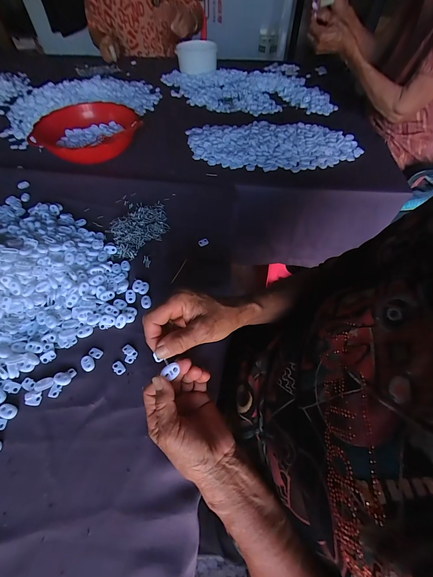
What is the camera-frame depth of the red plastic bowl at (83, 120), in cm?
63.8
